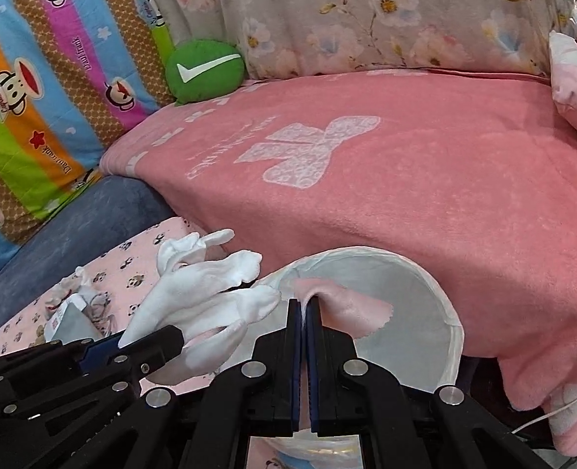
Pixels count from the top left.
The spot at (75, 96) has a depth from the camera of 33 in.
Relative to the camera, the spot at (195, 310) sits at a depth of 6 in.
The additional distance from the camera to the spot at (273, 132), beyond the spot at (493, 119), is 8 in.
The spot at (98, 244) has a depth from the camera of 29 in.
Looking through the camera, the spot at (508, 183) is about 13 in away.
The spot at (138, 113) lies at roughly 43 in from the camera.
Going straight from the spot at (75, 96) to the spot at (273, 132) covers 32 in.
